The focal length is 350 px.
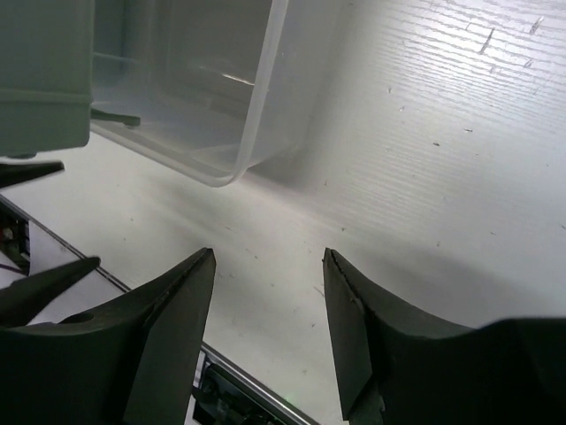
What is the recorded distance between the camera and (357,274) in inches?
4.42

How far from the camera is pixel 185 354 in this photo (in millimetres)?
107

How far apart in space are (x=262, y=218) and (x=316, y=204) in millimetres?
59

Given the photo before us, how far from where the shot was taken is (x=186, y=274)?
111mm

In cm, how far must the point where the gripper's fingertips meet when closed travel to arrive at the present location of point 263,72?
10.0

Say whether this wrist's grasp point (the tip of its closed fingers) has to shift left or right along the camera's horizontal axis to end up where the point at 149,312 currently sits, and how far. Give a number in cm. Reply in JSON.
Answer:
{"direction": "left", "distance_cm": 2.6}

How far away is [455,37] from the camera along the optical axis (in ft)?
0.741

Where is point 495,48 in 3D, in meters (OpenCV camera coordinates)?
(0.134, -0.107, 0.217)

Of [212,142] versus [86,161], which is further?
[86,161]

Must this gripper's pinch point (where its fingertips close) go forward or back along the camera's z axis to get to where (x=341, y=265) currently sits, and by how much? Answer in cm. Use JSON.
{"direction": "back", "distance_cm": 2.9}

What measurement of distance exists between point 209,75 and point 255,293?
21.9 cm

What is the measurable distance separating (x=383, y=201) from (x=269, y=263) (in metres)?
0.129

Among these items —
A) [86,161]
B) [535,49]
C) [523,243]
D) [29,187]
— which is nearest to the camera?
[535,49]

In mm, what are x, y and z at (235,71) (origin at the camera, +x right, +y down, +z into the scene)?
(-43, -132, 311)

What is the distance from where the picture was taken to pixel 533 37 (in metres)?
0.207

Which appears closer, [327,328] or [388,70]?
[388,70]

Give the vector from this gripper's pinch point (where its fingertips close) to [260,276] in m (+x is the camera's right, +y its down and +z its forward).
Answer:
(-0.017, 0.043, 0.201)

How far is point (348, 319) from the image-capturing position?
95 millimetres

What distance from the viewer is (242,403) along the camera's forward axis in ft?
1.320

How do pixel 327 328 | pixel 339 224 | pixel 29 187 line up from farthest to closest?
1. pixel 29 187
2. pixel 327 328
3. pixel 339 224

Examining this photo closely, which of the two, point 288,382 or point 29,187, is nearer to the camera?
point 288,382

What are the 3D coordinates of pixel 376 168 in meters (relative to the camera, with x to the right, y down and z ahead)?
(0.073, -0.038, 0.270)

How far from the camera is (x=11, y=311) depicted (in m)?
0.201

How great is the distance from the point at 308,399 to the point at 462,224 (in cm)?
23.7

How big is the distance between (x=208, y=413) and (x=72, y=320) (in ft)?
1.421

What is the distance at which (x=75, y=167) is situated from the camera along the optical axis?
462 millimetres

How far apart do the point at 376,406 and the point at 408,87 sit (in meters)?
0.230
